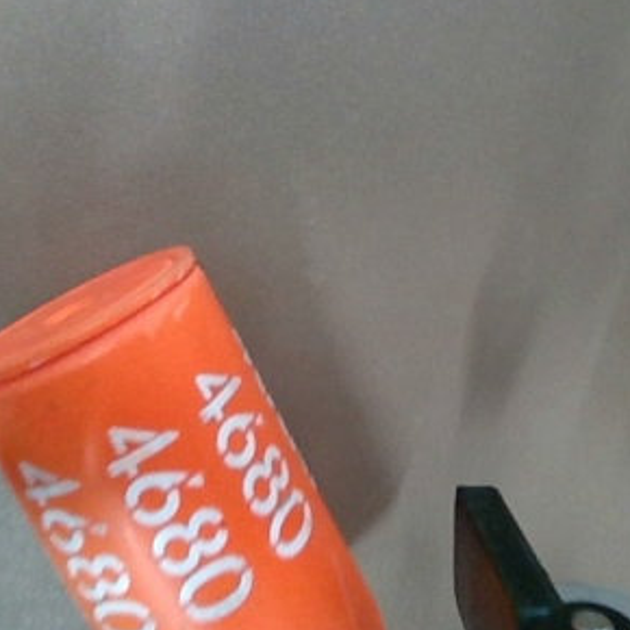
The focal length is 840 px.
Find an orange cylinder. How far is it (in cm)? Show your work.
Pixel: (131, 426)
Endpoints: (63, 577), (297, 452)
Size in pixels = sqrt((297 - 63)^2 + (577 - 452)^2) = 265 px
Real size: about 4.2 cm
Depth = focal length * real size / size in pixels = 840 * 4.2 / 265 = 13.3 cm
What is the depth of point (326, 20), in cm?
16.6
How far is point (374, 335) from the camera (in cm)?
17.3
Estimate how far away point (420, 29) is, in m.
0.17
